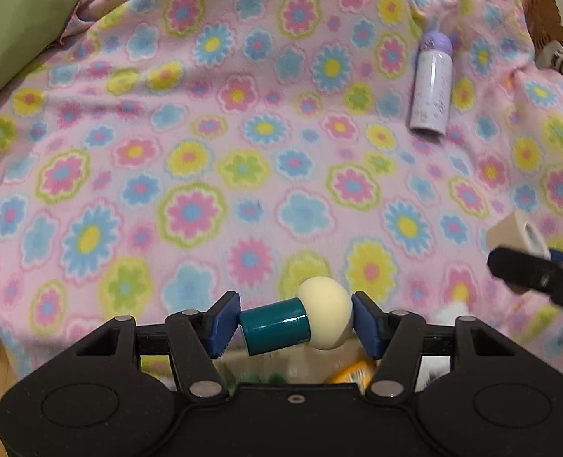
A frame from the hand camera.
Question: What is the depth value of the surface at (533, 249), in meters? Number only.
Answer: 0.124

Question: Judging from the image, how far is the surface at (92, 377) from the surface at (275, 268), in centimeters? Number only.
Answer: 21.2

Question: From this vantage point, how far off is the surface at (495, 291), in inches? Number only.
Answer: 11.5

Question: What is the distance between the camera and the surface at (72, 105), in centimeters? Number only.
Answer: 33.0

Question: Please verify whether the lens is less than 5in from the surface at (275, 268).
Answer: no

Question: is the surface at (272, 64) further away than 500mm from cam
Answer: no

